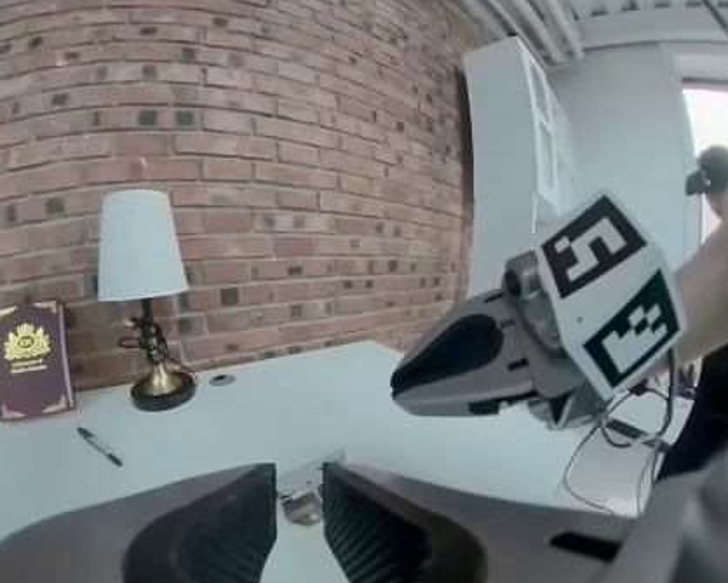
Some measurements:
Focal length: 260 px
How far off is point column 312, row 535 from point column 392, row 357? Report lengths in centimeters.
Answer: I get 53.6 cm.
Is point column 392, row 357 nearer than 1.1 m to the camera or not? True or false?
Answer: true
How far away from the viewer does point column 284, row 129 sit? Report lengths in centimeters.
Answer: Somewhere near 59.7 cm.
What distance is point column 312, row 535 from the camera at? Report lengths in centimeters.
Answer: Maybe 19.5 cm.
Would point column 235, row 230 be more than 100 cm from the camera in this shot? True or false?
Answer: false
